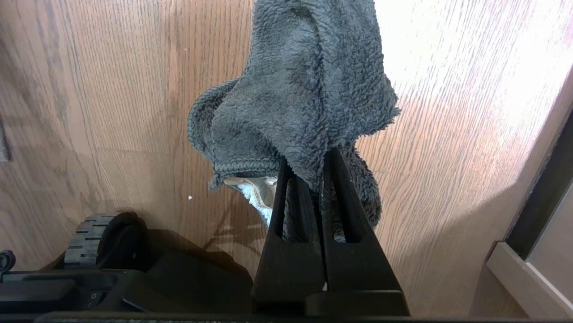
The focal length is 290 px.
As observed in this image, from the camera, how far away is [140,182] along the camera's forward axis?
0.517 metres

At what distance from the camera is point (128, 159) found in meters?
0.500

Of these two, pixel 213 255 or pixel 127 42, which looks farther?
pixel 213 255

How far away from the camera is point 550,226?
0.436m

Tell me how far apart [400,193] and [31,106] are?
0.626m

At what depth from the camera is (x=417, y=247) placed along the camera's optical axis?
541mm

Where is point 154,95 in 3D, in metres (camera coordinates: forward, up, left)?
(0.452, 0.105, 0.206)

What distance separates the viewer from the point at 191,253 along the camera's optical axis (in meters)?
0.577

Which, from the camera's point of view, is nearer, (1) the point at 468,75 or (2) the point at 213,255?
(1) the point at 468,75

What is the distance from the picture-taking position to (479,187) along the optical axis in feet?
1.581

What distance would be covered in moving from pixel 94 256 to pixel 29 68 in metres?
0.305

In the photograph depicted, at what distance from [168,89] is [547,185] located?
0.608m

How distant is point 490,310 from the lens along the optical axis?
588mm

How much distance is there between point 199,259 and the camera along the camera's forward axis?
551 mm

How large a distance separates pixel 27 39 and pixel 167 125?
22.8 cm

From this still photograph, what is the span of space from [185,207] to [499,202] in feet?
1.807

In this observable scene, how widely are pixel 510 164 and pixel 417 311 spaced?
355 mm

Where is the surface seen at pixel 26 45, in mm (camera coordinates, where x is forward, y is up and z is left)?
(432, 174, 387)

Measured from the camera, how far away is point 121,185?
522mm

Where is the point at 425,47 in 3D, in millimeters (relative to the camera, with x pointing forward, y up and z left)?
(400, 160, -194)
